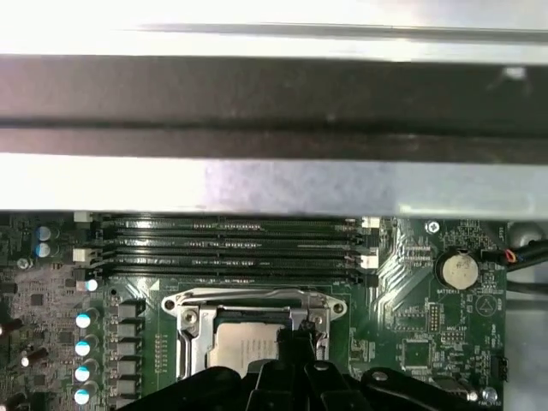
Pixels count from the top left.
depth of the point at 175,260 (mm)	190
the point at 118,303 depth value (mm)	191
distance from camera to the point at 286,301 (mm)	189
sensor-to-point at 354,368 distance (mm)	193
